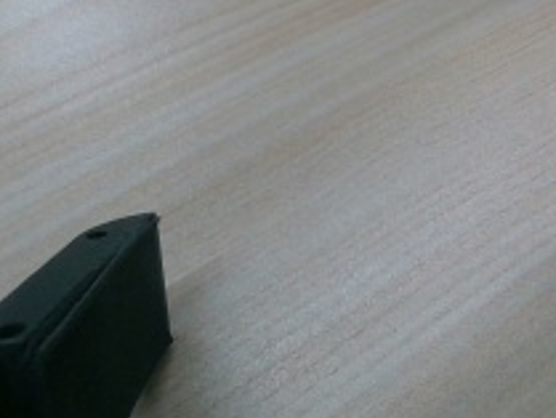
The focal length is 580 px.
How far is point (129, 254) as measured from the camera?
0.261ft

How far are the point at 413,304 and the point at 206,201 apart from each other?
48 mm

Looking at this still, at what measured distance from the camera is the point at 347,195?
121 millimetres

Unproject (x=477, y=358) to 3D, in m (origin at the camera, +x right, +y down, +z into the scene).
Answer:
(0.037, 0.027, 0.103)

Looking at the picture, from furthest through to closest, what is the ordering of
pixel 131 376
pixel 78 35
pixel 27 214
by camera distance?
pixel 78 35 → pixel 27 214 → pixel 131 376

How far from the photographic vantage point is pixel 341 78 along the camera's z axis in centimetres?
13.6

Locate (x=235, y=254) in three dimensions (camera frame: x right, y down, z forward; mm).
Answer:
(-8, 9, 117)

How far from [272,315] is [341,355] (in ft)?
0.05

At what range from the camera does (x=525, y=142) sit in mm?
124

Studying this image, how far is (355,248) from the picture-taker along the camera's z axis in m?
0.12

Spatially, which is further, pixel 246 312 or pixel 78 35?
pixel 78 35

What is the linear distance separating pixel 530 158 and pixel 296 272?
5.7 cm

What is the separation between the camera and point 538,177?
11.9cm

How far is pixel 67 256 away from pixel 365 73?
0.279 ft

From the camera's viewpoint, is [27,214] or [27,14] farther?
[27,14]

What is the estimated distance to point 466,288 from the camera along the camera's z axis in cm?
10.9

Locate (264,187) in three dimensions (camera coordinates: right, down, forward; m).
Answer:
(-0.002, -0.004, 0.124)

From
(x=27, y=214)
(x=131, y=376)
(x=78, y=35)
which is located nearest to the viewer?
(x=131, y=376)

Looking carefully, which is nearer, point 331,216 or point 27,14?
point 331,216

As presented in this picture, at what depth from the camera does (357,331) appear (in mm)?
107

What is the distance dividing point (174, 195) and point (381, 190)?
0.04 m

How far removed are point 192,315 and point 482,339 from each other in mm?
55

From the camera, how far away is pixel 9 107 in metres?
0.14
